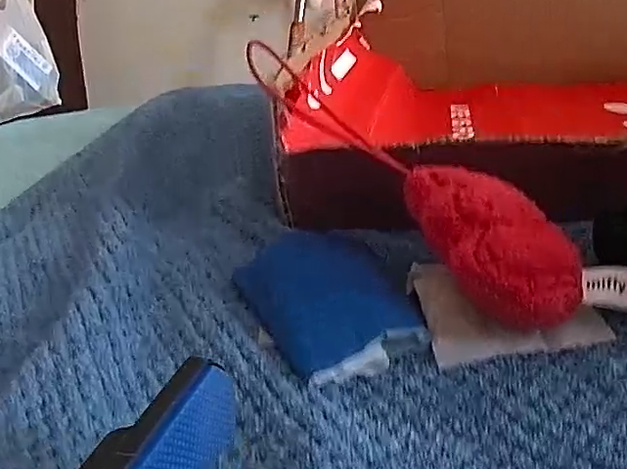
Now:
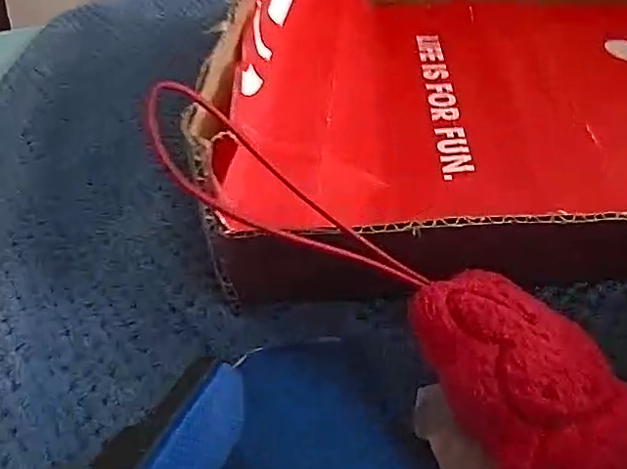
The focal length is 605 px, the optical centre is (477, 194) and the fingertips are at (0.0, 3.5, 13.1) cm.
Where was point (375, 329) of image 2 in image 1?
[388, 238]
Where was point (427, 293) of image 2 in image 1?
[416, 171]
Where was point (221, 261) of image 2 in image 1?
[281, 181]
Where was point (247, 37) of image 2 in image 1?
[314, 70]
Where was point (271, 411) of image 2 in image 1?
[291, 250]
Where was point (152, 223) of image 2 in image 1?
[233, 188]
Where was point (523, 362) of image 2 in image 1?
[472, 191]
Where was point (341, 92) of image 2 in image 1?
[384, 125]
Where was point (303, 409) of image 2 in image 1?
[317, 254]
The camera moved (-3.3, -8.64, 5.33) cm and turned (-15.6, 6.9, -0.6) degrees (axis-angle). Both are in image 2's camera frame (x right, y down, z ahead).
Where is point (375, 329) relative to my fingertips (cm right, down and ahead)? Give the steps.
Same point in image 1: (388, 238)
Lens distortion: small
Without the rotation = (388, 238) rotated by (15.6, -6.9, 0.6) degrees = (309, 69)
Parallax in y = 69 - 329 = -260 px
Pixels from centre = 69 - 194 = -125 px
Depth = (focal length × move down - pixels from centre × move ahead) / parallax = (605 × (-8.64) - (-125) × 5.33) / (-260) = (-5227.2 - (-666.25)) / (-260) = -4560.95 / (-260) = 17.5 cm
Right of the camera = (x - centre x) × depth / focal length = (375 - 477) × 17.5 / 605 = -3.0 cm
Down from the camera = (y - centre y) × depth / focal length = (329 - 194) × 17.5 / 605 = 3.9 cm
From the fingertips = (right, down, depth) - fingertips = (-3.0, 3.9, 17.5) - (0.0, 3.5, 13.1) = (-3.0, 0.4, 4.4) cm
If I closed now, would that point be between the fingertips? no
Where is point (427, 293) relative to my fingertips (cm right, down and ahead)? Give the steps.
Same point in image 1: (416, 171)
Lens distortion: small
Without the rotation = (416, 171) rotated by (15.6, -6.9, 0.6) degrees = (337, -4)
Parallax in y = -4 - 293 = -297 px
Pixels from centre = -4 - 194 = -198 px
Depth = (focal length × move down - pixels from centre × move ahead) / parallax = (605 × (-8.64) - (-198) × 5.33) / (-297) = (-5227.2 - (-1055.34)) / (-297) = -4171.86 / (-297) = 14.0 cm
Right of the camera = (x - centre x) × depth / focal length = (427 - 477) × 14.0 / 605 = -1.2 cm
Down from the camera = (y - centre y) × depth / focal length = (293 - 194) × 14.0 / 605 = 2.3 cm
From the fingertips = (right, down, depth) - fingertips = (-1.2, 2.3, 14.0) - (0.0, 3.5, 13.1) = (-1.2, -1.2, 0.9) cm
If I closed now, would that point be between the fingertips? maybe
